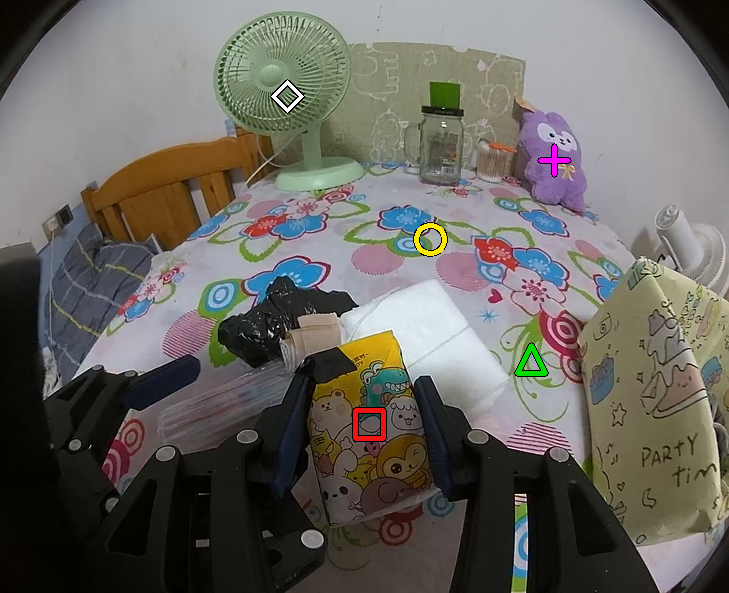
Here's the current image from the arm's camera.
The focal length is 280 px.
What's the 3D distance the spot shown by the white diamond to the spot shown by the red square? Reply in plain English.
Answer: Just about 418mm.
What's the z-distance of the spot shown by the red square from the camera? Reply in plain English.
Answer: It's about 98mm away.
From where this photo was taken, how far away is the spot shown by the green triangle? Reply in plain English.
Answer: I'd say 181mm.
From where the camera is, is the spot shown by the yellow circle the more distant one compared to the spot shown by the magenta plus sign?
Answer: No
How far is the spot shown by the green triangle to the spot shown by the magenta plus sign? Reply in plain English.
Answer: About 416mm apart.
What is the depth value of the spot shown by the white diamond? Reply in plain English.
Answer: Around 302mm.
